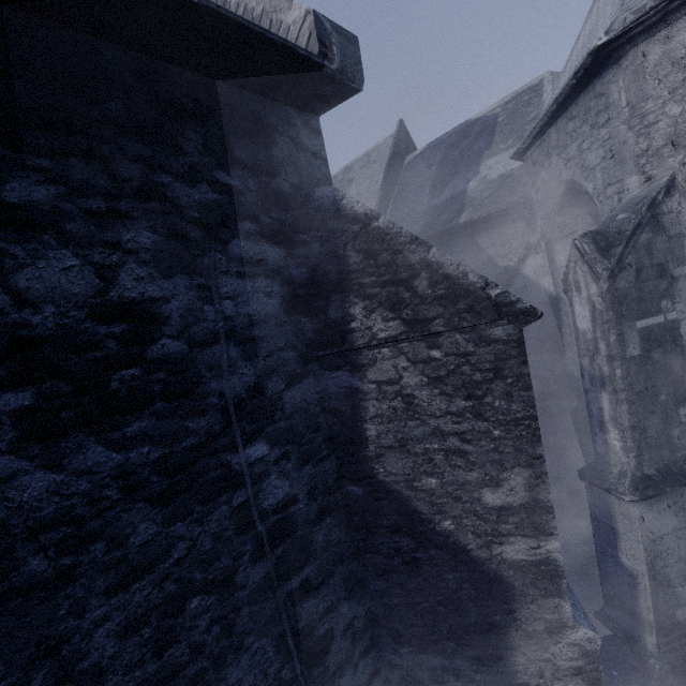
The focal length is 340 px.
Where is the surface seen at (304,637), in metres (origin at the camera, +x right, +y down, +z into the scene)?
(-0.28, 2.13, 2.49)

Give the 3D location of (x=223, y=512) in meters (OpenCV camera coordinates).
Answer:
(-0.76, 1.08, 2.18)

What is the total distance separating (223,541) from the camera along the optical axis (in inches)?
85.2

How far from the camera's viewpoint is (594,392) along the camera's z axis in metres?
4.35

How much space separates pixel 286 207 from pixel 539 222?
19.9 feet

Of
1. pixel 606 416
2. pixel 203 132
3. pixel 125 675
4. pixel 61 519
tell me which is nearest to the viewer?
pixel 61 519

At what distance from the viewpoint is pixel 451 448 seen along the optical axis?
2.64 m

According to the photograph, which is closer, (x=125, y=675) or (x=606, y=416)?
(x=125, y=675)

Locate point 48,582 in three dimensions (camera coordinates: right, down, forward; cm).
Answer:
(-137, 112, 160)

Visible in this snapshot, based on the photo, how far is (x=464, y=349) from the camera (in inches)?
100

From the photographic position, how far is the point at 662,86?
13.2ft

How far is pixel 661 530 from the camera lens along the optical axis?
4055 millimetres

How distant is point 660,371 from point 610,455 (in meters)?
1.17

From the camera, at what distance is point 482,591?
274cm

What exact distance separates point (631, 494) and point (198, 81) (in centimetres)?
585

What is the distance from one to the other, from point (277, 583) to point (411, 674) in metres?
1.68

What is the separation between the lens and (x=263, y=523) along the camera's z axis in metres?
2.36

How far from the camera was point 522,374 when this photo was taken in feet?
8.11

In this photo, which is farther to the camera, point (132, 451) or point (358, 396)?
point (358, 396)

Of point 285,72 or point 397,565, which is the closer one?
point 285,72

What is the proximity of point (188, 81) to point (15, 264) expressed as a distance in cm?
163

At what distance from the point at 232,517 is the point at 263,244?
1.91 meters

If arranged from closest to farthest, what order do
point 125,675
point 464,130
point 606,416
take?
1. point 125,675
2. point 606,416
3. point 464,130
